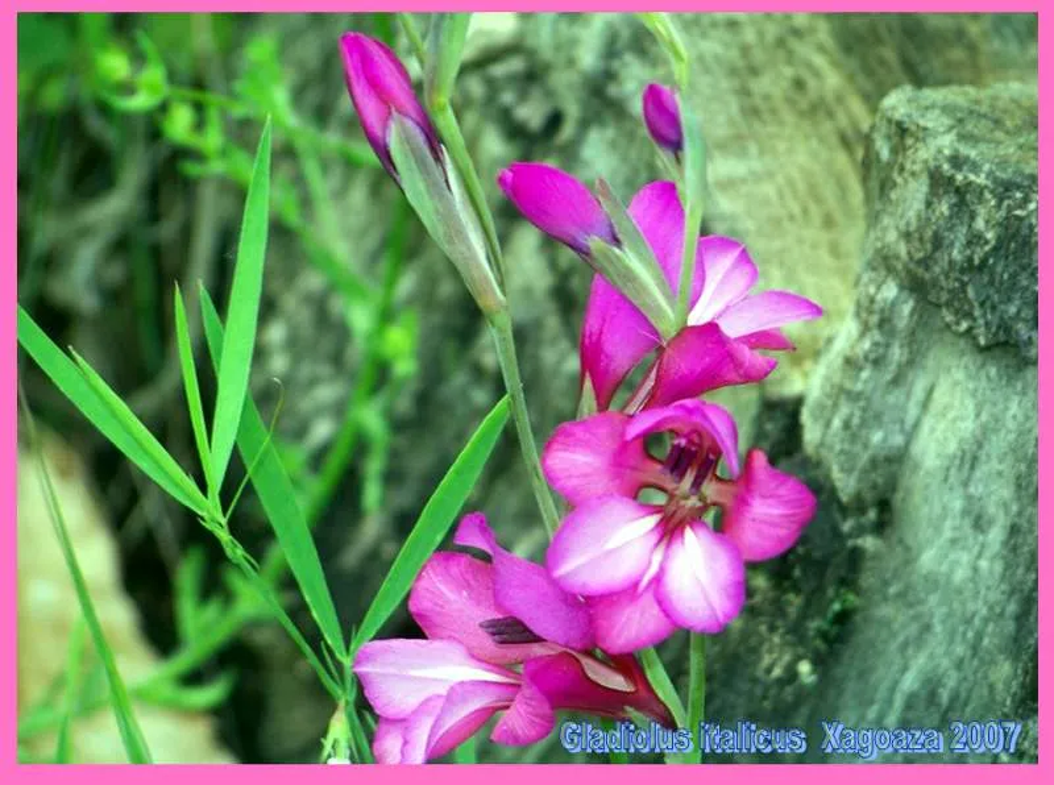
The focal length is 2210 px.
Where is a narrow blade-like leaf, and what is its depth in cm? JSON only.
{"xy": [279, 498], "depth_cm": 48.2}
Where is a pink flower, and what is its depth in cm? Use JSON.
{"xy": [489, 656], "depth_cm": 44.7}
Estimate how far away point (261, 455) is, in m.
0.479
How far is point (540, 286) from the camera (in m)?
0.690
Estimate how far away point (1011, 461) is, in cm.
54.5
